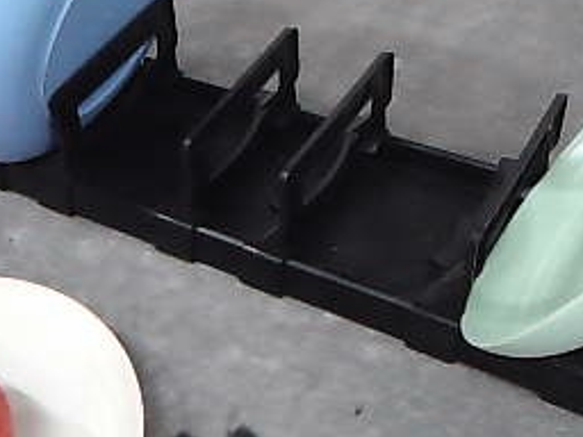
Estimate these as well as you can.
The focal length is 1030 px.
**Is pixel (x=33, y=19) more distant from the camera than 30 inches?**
no

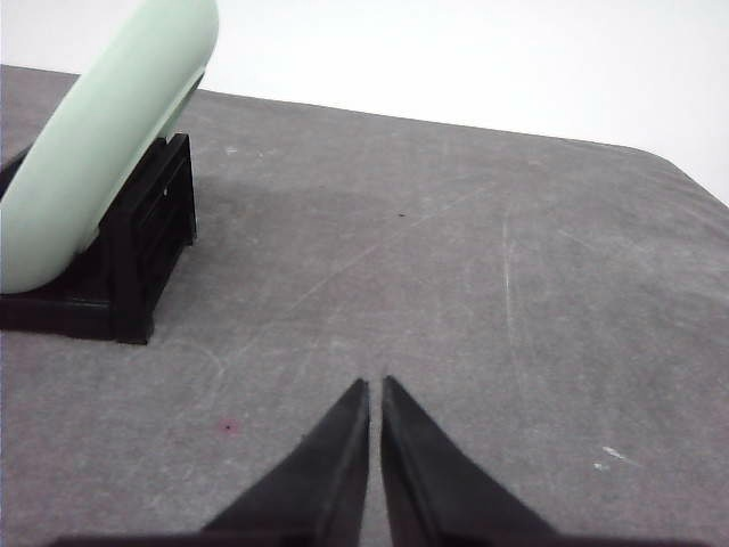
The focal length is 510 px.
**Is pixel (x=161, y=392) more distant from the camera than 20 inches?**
no

